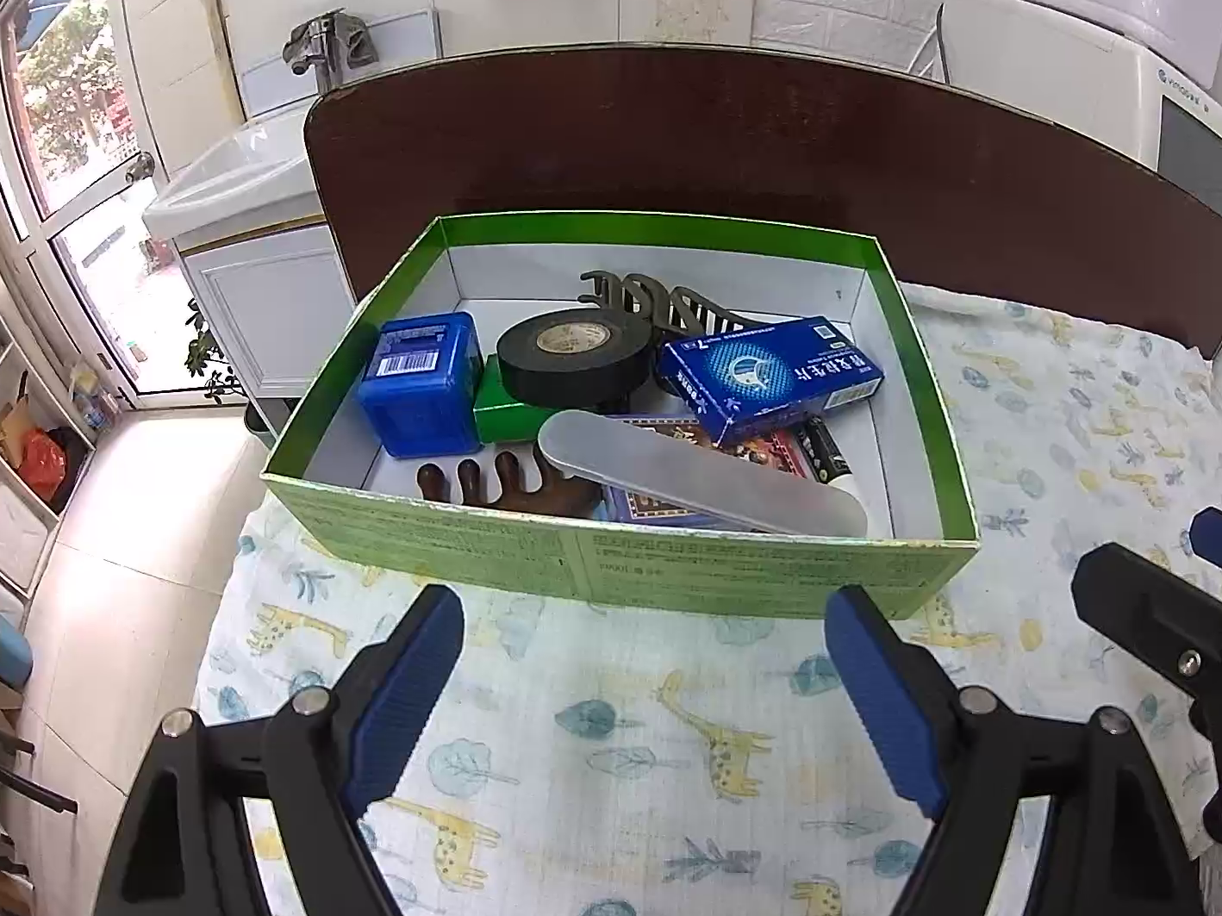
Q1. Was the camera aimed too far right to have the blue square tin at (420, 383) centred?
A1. Yes

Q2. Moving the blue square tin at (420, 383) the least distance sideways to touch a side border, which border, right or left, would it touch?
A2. Left

